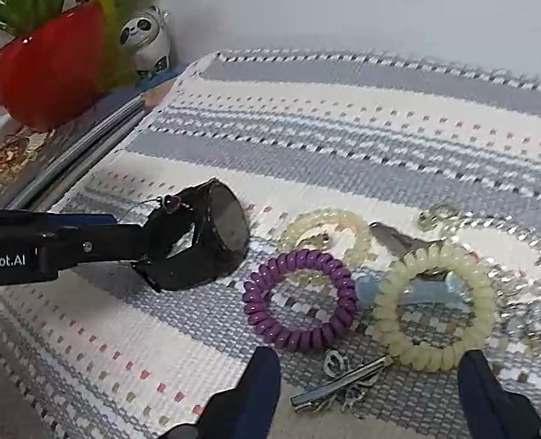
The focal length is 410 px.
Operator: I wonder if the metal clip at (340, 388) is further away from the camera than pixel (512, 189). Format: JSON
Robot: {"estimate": false}
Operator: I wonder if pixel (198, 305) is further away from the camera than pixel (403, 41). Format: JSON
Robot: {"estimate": false}
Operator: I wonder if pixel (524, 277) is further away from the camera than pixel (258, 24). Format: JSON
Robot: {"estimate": false}
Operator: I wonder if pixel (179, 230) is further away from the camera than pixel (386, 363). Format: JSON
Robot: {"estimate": true}
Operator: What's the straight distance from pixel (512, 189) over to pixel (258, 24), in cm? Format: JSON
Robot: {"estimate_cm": 33.6}
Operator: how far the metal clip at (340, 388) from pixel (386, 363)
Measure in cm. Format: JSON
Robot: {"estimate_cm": 2.3}
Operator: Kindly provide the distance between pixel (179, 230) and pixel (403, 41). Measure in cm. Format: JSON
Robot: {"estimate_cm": 27.1}
